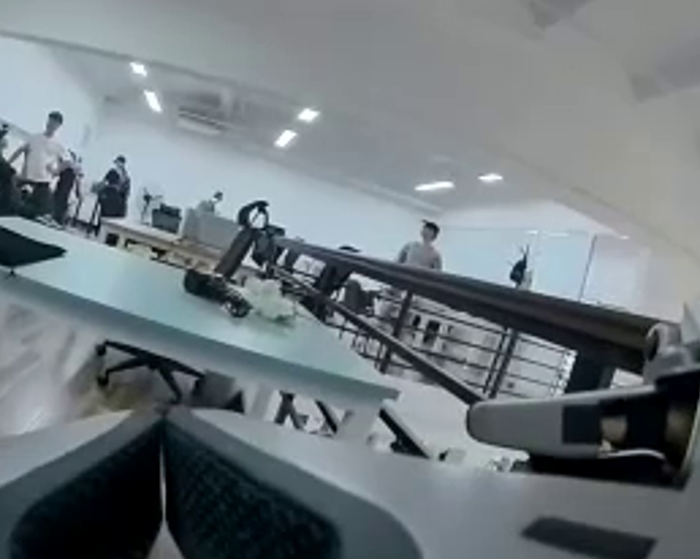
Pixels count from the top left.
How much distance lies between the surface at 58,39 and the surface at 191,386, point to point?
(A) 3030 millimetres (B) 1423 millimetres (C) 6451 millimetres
(A) 3030 millimetres

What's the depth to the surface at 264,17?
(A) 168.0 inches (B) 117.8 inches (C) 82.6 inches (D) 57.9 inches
(B) 117.8 inches

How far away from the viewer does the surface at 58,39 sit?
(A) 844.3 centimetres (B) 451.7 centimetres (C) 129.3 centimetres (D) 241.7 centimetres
(D) 241.7 centimetres

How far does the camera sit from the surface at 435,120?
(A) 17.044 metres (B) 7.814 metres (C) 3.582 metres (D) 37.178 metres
(C) 3.582 metres

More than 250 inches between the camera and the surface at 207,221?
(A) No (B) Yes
(A) No

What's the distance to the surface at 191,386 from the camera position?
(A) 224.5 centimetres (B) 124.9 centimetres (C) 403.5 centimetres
(A) 224.5 centimetres

